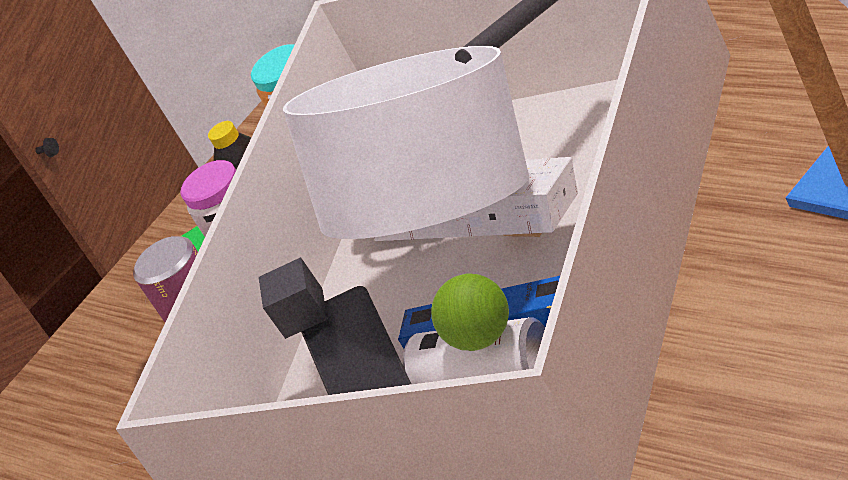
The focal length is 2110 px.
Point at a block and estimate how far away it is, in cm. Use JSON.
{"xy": [292, 298], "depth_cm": 189.8}
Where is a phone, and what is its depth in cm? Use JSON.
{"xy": [354, 346], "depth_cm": 189.5}
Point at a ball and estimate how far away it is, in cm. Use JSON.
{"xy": [470, 312], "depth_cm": 178.6}
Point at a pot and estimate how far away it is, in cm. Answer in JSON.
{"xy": [413, 137], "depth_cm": 178.8}
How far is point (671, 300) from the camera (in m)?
1.88
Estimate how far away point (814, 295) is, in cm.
180.4
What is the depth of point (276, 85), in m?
2.11
